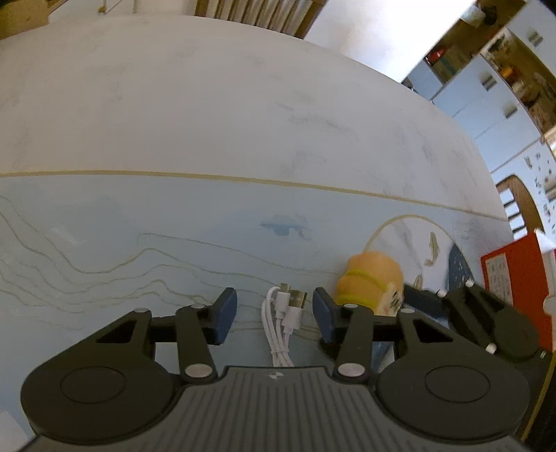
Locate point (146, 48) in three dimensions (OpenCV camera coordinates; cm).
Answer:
(-15.9, -22.4, 23.2)

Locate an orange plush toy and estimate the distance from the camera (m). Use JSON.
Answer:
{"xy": [370, 283], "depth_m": 0.166}

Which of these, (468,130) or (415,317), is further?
(468,130)

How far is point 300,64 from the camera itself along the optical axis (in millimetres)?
317

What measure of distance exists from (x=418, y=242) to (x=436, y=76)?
8.883 feet

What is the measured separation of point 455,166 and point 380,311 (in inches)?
15.34

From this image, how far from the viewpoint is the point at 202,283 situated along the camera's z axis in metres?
0.169

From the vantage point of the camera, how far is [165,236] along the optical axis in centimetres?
17.1

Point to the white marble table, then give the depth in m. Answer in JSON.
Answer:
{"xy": [209, 104], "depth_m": 0.229}

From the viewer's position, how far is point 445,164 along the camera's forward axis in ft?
1.219

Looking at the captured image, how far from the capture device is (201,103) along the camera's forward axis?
0.226 m

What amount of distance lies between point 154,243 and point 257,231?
0.252 feet

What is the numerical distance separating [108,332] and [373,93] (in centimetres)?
44.4

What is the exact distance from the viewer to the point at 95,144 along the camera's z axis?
17.3cm

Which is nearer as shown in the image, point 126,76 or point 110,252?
point 110,252

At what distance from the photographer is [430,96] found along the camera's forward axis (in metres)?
2.064

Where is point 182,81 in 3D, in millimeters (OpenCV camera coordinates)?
(-99, -157, 229)

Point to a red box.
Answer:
(514, 275)

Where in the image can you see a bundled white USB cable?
(283,320)

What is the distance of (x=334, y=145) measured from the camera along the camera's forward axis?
0.881ft

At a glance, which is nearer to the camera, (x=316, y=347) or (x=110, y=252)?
(x=110, y=252)
